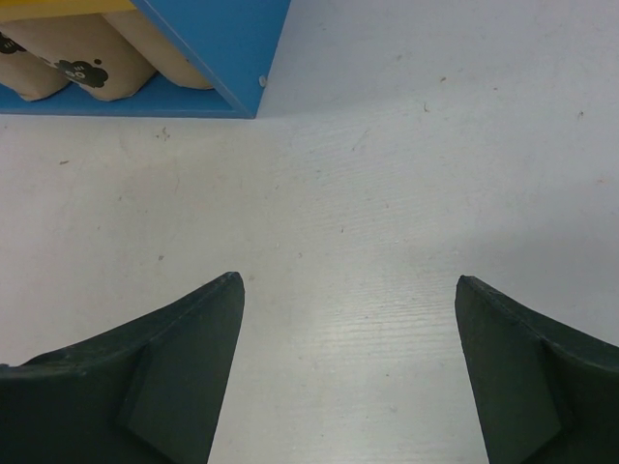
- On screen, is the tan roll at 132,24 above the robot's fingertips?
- Yes.
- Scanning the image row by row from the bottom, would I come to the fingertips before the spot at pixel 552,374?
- No.
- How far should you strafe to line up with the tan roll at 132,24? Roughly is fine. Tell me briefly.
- 0.17 m to the left.
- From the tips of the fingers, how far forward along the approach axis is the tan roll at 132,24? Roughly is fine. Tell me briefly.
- Around 0.25 m forward.
